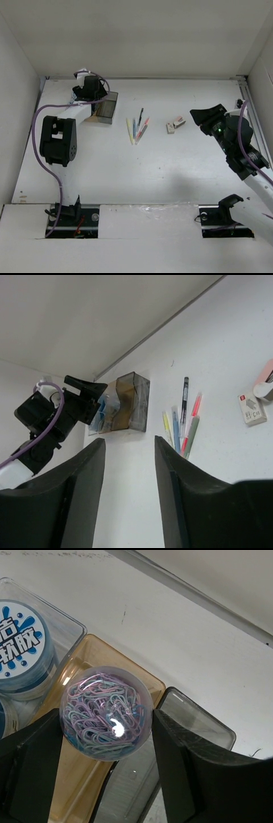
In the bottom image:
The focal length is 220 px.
How far does the smoky grey tray at [188, 721] sit to either side of the jaws, in cm?
6.8 centimetres right.

Determine the left-right offset of the amber-orange tray at [76, 778] from the fingertips. Answer in cm.
3.4 centimetres left.

what's the forward distance to the smoky grey tray at [188, 721] from the fingertips along the approach axis
Answer in cm.
1.6 centimetres.

